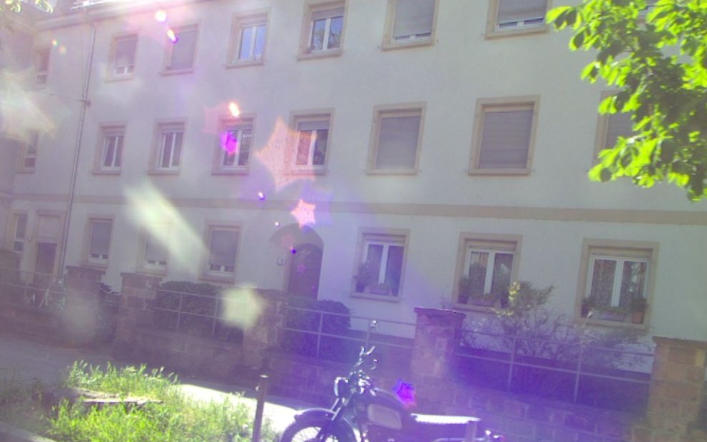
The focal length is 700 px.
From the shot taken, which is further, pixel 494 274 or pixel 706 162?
pixel 494 274

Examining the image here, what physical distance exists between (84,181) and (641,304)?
1798 cm

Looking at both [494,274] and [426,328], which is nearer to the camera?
[426,328]

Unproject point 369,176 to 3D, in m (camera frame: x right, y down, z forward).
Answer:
(0.36, -1.05, 17.86)

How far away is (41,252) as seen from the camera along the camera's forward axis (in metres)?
24.6

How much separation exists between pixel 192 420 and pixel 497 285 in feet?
32.4

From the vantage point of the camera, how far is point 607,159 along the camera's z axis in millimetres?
4824

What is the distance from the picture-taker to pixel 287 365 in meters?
10.8

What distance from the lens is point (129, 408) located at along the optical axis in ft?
22.1

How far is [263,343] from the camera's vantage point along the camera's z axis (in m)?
11.2

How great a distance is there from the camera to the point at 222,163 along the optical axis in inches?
820

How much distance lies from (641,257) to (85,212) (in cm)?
1740

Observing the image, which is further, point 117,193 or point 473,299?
point 117,193

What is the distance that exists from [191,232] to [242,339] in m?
9.23

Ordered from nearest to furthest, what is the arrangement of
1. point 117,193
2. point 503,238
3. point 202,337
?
1. point 202,337
2. point 503,238
3. point 117,193

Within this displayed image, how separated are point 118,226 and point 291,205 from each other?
6.97m

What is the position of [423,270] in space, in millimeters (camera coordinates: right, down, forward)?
(1618, 1146, 16587)

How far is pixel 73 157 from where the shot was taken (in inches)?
960

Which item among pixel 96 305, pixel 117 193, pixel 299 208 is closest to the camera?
pixel 96 305

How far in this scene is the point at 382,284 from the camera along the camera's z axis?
17.2m

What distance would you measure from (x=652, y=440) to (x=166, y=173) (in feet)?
55.3

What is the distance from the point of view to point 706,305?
13427mm

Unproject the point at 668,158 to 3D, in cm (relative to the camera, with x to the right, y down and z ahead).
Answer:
(189, -35, 441)
